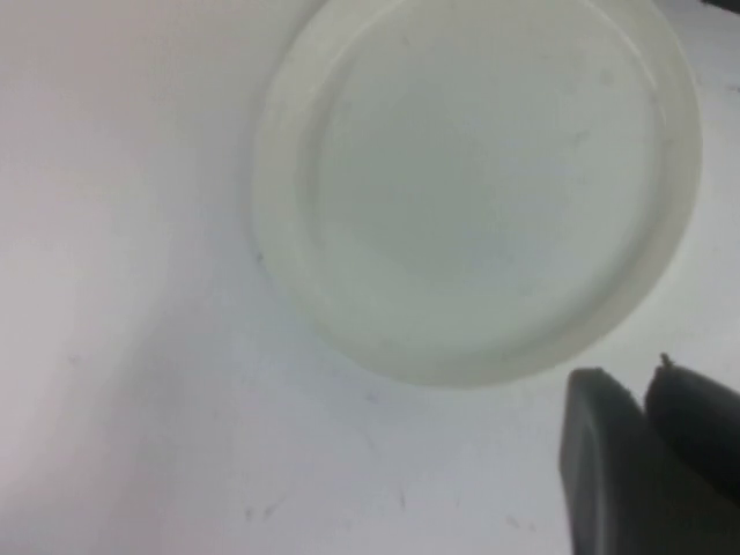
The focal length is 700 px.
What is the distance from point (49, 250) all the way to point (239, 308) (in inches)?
5.82

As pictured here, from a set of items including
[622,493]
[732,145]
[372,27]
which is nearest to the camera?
[622,493]

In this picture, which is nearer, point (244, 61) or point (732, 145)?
point (732, 145)

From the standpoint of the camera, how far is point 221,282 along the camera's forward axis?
1.206 feet

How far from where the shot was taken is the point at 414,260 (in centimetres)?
32.0

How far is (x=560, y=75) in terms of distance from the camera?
0.302 meters

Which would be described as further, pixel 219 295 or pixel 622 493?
pixel 219 295

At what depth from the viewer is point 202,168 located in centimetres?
38.3

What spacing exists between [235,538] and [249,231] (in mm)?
153

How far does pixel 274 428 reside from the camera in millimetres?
343

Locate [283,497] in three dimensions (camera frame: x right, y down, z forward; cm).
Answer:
(-3.7, 10.2, 33.6)

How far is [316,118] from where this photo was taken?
1.158 ft

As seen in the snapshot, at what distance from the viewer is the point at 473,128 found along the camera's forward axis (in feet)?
1.042

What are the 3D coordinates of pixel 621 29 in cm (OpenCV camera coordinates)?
(10.8, -10.6, 29.2)

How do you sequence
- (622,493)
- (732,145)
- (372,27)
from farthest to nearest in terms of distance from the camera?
(372,27) > (732,145) > (622,493)

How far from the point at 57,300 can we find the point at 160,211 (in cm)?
9.0

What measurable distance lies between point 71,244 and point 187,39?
5.48 inches

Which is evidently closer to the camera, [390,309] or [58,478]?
[390,309]

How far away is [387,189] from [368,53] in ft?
0.232

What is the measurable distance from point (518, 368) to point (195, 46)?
0.829ft

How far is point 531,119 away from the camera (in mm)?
306

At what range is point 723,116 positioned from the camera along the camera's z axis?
27.2cm

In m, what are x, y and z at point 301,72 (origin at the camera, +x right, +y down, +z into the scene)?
(-0.030, -0.109, 0.358)
